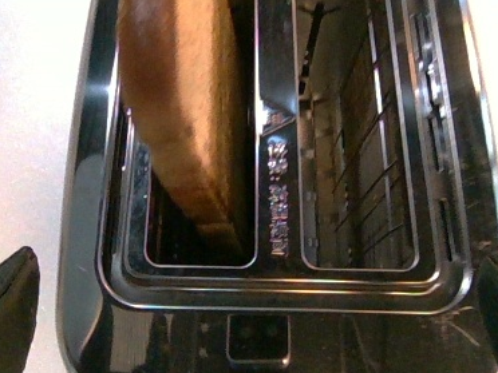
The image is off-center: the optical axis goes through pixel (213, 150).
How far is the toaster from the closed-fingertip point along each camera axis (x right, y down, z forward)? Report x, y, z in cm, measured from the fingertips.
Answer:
(2.8, 3.7, 6.3)
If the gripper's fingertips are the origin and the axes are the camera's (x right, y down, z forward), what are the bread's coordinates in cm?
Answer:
(-1.8, -4.8, 6.2)
